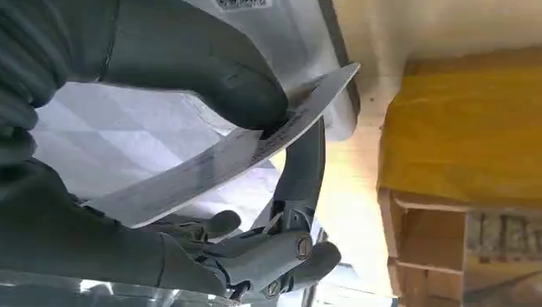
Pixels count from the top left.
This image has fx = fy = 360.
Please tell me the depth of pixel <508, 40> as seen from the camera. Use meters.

approx. 0.132 meters

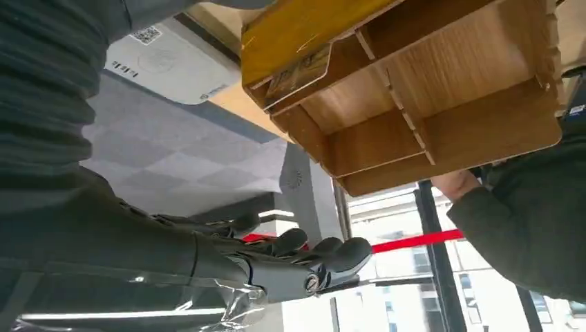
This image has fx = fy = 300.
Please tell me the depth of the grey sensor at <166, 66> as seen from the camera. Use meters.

approx. 0.265 meters

